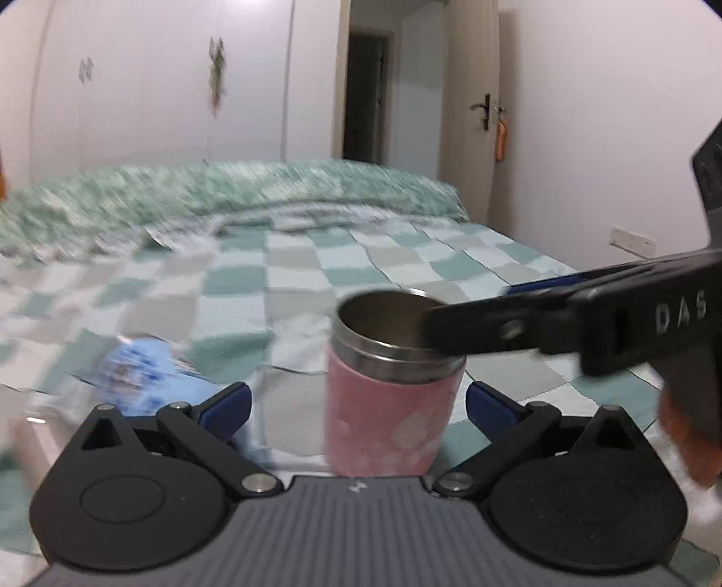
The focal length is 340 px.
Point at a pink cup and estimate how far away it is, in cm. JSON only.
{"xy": [392, 392], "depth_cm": 15.8}
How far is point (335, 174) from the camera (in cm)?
88.4
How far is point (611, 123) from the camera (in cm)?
110.2
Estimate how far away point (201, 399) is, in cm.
16.4
